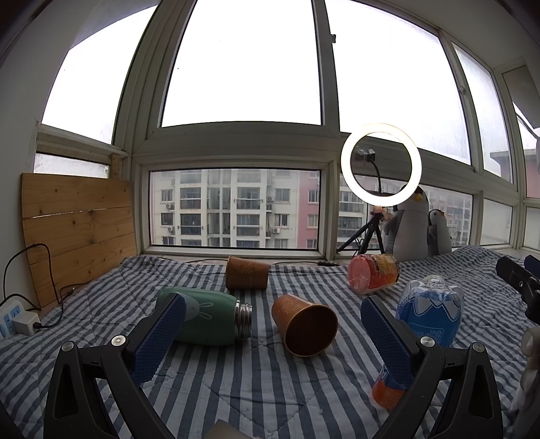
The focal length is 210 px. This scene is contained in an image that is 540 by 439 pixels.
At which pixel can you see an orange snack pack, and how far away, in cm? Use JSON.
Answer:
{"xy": [375, 276], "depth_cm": 37.2}

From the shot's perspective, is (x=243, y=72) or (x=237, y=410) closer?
(x=237, y=410)

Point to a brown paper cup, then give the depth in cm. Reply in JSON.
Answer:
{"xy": [304, 325], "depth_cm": 26.0}

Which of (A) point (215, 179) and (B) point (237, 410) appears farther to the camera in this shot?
(A) point (215, 179)

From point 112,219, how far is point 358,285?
0.694 meters

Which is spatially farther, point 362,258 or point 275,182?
point 275,182

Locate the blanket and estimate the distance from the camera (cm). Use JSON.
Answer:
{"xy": [238, 387], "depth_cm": 16.6}

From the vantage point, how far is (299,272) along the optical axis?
53.6cm

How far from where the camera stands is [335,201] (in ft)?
2.288

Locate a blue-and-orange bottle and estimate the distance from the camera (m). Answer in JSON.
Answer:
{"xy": [425, 321], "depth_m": 0.116}

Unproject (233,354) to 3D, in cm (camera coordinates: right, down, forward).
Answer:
(-4.6, 16.7, 22.4)

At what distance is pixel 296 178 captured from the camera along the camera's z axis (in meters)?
0.734

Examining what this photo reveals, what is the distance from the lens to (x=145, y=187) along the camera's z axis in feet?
2.268

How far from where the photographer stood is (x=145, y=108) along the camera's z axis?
0.621m

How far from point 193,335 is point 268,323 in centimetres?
12.3

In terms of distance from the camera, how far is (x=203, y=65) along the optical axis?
2.113ft

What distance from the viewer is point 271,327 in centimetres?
29.0

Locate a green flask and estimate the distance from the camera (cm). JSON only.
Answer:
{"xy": [207, 319], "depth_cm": 22.4}

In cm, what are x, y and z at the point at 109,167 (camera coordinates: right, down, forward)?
(-53.3, -18.2, 54.7)

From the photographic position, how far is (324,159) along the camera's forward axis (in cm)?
66.7

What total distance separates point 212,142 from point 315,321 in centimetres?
60.9

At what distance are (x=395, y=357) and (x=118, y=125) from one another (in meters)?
0.892
